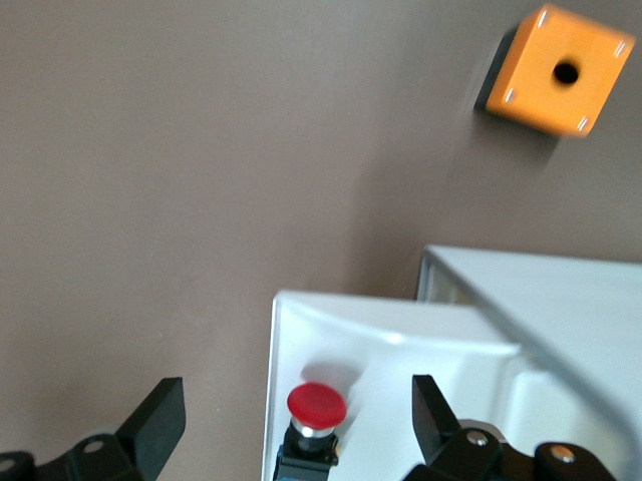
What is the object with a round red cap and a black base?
A push button

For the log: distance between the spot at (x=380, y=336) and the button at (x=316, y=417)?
7.5 centimetres.

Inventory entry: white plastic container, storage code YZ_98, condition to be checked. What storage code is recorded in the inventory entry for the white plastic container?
YZ_98

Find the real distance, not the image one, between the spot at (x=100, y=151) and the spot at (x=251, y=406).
31.4 centimetres.

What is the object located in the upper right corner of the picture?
It is an orange box with a black base and a round hole in its face.

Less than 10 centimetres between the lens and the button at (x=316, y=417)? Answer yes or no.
No.

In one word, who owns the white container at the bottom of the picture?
Unknown

